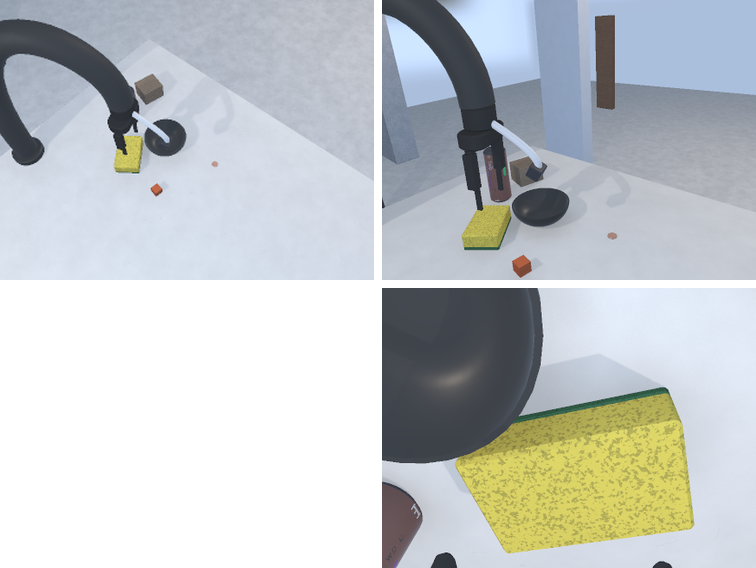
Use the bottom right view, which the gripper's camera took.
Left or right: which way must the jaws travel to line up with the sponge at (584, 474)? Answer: Right.
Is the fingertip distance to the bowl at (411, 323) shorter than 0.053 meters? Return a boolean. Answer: False
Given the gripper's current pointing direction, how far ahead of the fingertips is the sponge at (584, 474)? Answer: 1.7 inches.
